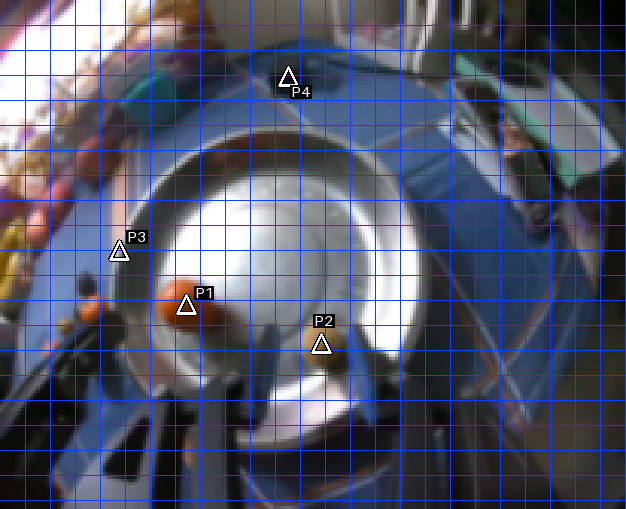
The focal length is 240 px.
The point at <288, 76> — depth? 8.6 inches
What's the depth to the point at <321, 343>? 5.2 inches
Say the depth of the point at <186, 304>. 5.5 inches
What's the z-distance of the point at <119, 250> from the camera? 6.1 inches
